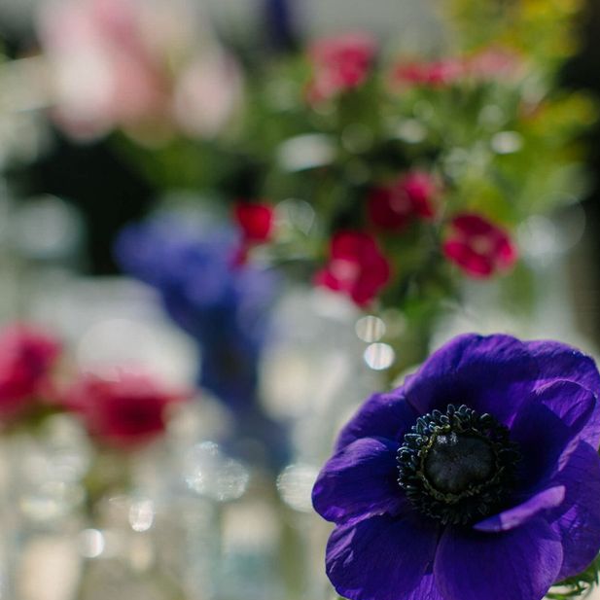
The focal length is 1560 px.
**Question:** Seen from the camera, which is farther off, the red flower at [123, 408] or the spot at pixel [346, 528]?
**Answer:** the red flower at [123, 408]

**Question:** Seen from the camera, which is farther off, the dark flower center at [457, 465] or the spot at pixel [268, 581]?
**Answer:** the spot at pixel [268, 581]

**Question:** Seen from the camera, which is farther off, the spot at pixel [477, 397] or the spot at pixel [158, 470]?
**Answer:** the spot at pixel [158, 470]

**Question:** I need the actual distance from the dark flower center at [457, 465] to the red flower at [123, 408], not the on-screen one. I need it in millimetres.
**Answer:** around 218 millimeters

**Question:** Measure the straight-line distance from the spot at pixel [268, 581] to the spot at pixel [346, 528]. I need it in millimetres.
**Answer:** around 234 millimeters

